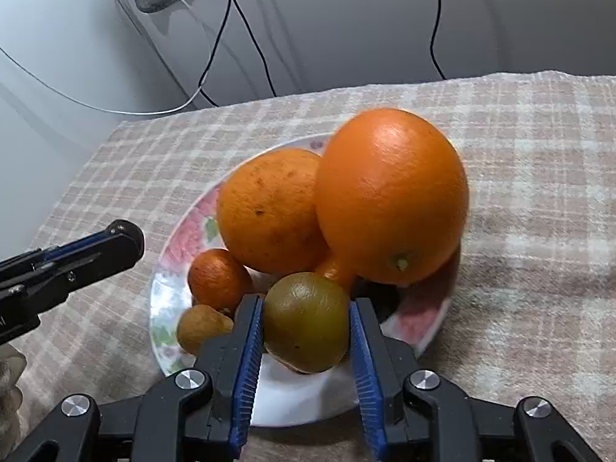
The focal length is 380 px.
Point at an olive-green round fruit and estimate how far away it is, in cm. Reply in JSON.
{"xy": [307, 310], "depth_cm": 12.4}
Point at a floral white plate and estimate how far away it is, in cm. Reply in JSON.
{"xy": [287, 399], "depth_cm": 15.1}
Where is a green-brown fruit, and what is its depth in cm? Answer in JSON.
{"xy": [201, 322], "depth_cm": 17.5}
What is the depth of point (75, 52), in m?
0.480
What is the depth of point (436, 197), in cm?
12.5
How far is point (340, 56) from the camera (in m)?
0.495
